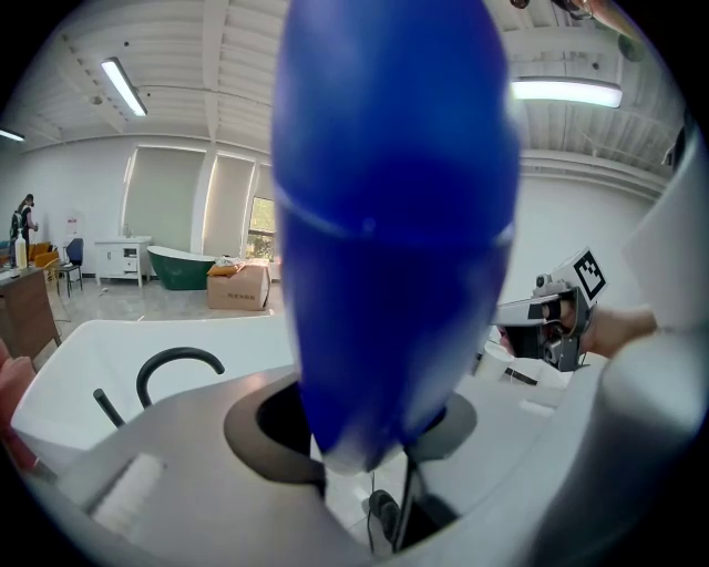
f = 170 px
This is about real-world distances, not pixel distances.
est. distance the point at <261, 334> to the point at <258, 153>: 12.3ft
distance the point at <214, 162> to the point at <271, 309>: 10.2ft
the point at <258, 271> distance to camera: 6.7ft
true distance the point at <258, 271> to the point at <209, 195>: 7.4ft
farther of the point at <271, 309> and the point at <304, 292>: The point at <271, 309>
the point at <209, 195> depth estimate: 8.1ft
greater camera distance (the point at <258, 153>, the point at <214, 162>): The point at <258, 153>
